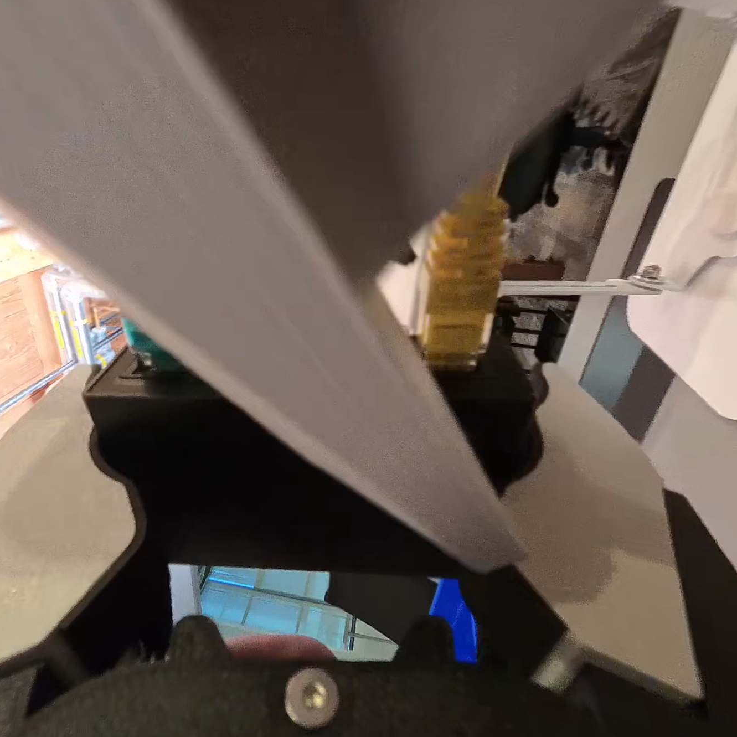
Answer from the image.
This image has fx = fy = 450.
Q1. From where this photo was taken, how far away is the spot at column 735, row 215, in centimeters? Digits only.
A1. 27.2

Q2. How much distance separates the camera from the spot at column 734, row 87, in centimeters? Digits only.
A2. 30.4

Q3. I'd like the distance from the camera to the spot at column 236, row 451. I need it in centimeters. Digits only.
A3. 8.6

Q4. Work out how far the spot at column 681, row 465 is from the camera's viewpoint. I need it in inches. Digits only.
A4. 11.7

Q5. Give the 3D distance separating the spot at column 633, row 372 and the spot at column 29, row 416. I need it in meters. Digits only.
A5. 0.387

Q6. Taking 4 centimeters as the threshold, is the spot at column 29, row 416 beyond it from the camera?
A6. Yes.

